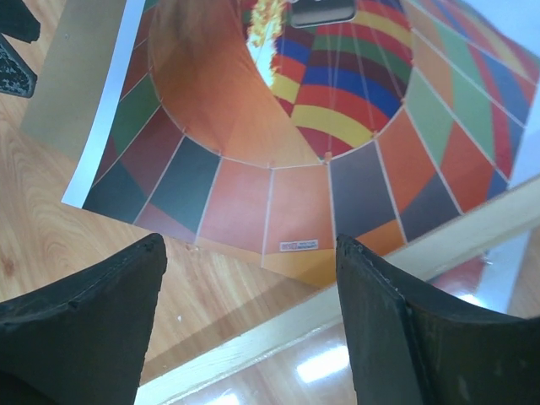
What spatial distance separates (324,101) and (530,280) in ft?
0.515

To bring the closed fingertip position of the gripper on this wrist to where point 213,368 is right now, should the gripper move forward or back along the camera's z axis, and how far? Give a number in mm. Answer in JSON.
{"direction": "forward", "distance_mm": 59}

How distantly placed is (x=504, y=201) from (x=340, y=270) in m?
0.086

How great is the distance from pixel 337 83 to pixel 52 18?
0.244 metres

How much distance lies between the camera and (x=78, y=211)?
0.919 feet

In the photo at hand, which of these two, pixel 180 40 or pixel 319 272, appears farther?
pixel 180 40

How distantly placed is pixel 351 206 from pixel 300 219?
3.3 centimetres

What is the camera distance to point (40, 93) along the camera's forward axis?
0.947 feet

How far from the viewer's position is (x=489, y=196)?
206 mm

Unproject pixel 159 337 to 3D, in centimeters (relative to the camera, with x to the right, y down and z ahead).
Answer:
(-8.0, 9.8, 25.9)

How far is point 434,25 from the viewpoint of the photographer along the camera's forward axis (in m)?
0.219

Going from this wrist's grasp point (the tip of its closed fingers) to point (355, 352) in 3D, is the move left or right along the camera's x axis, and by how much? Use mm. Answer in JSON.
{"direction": "right", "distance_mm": 37}

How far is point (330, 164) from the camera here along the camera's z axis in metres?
0.230

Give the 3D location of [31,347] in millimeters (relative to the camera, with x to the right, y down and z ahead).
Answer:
(-44, 26, 65)

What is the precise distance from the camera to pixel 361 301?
0.349 ft

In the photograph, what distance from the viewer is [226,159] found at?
0.810 ft

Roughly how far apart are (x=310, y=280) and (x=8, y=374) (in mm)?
184

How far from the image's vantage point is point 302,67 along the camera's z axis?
23.7 centimetres

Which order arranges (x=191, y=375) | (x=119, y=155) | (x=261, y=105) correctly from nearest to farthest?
(x=191, y=375), (x=261, y=105), (x=119, y=155)

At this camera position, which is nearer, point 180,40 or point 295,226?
point 295,226

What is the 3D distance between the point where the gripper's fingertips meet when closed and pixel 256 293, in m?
0.103

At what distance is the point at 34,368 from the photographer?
6.5 cm

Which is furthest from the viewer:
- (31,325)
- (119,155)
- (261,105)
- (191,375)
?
(119,155)

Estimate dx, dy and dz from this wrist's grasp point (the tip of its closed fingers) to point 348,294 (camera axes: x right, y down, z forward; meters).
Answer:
(0.036, 0.014, -0.027)

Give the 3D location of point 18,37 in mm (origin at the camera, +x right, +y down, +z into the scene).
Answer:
(-163, -107, 227)

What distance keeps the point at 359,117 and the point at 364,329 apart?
6.09 inches

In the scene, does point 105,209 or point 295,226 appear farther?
point 105,209
